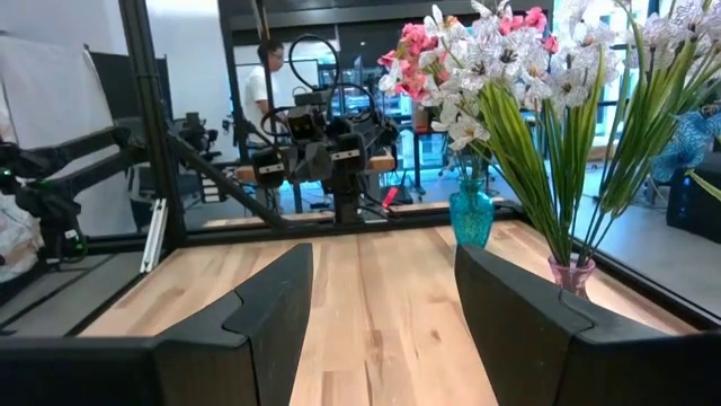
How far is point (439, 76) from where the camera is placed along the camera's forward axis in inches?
12.82

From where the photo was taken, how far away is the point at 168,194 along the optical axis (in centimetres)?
72.8

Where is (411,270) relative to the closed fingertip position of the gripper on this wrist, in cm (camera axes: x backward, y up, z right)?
(-47.5, -9.5, 7.4)

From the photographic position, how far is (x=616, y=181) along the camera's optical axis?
0.940 ft

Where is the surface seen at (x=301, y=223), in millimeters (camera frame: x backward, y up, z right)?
(-786, -54, -123)

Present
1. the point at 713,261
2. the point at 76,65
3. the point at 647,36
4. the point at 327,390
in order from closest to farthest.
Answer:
the point at 647,36, the point at 327,390, the point at 713,261, the point at 76,65

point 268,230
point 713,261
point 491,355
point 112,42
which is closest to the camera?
point 491,355

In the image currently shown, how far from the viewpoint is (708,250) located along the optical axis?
244.6 cm

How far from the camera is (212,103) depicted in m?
3.551

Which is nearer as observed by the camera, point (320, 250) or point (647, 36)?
point (647, 36)

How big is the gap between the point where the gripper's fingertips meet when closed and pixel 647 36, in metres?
0.250

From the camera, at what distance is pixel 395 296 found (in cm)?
50.8

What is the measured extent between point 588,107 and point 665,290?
0.294 meters

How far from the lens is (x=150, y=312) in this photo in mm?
505

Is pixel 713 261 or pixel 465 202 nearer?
pixel 465 202

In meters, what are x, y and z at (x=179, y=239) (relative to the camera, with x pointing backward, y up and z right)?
(-0.753, -0.084, -0.370)

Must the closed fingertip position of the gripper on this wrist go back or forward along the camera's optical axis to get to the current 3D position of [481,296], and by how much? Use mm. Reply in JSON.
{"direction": "back", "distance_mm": 19}

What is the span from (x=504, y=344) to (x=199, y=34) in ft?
13.136

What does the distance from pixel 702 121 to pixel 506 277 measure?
0.677 ft

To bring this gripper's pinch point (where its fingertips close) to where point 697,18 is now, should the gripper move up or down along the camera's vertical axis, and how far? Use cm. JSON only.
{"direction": "up", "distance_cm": 11.9}

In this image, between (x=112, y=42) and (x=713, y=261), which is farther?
(x=112, y=42)

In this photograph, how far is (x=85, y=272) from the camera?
672 millimetres

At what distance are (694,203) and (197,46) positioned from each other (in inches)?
173.27

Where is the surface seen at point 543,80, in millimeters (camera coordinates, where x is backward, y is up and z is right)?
(-304, 99, 155)

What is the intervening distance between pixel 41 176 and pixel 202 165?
1.088 feet

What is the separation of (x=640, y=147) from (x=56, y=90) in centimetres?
380.7

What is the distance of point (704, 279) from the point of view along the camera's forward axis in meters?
2.099
